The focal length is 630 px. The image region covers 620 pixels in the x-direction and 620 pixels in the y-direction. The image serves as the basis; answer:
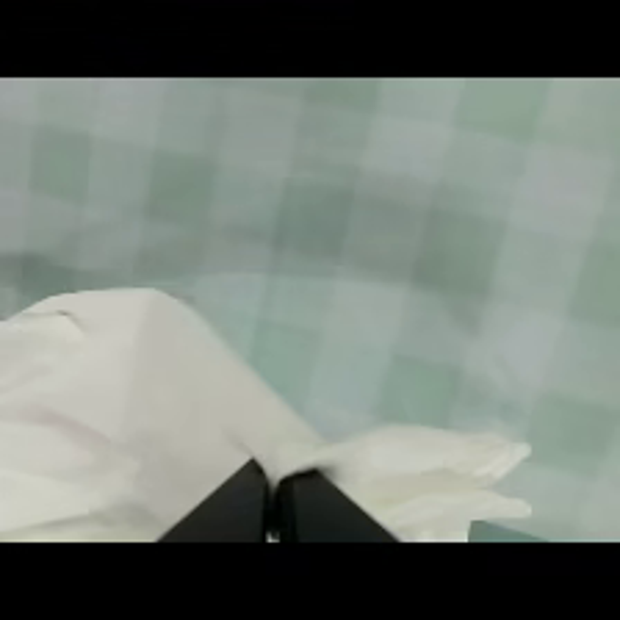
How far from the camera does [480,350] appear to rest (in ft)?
1.098

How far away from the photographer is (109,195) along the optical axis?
1.235 feet

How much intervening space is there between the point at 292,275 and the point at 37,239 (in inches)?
6.49

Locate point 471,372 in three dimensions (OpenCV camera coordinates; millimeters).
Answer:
(108, 15, 338)

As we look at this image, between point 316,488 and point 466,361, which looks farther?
point 466,361

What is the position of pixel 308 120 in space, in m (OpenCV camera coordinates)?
(0.021, -0.119, 0.336)

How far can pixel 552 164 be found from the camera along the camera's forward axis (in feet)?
1.013

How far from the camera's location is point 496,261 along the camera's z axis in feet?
1.062

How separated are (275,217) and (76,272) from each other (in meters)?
0.133

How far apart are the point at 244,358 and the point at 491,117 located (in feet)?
0.599

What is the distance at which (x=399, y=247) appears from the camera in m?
0.335

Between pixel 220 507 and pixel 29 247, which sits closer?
pixel 220 507

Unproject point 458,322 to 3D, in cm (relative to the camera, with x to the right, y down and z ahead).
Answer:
(10.0, -1.2, 33.5)

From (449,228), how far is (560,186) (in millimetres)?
54

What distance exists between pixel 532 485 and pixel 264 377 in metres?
0.159

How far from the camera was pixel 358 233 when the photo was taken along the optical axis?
13.38 inches

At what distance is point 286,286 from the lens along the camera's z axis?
35.7 cm

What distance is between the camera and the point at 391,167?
329 mm

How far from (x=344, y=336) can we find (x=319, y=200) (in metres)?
0.076

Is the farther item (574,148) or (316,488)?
(574,148)

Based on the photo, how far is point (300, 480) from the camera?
168 mm
